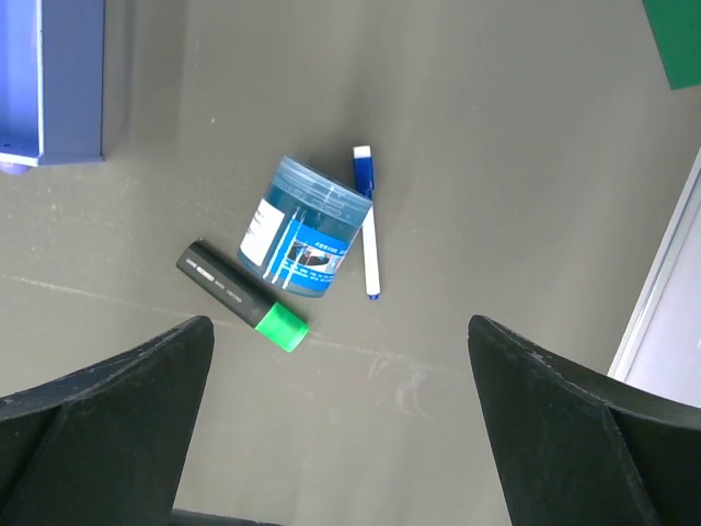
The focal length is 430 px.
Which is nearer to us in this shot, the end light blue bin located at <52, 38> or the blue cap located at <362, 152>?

the end light blue bin

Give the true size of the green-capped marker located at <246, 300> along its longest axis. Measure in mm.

105 mm

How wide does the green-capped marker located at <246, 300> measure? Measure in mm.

25 mm

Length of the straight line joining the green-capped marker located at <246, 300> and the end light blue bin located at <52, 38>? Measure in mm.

187 mm

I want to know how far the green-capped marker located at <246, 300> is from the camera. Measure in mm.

310 mm

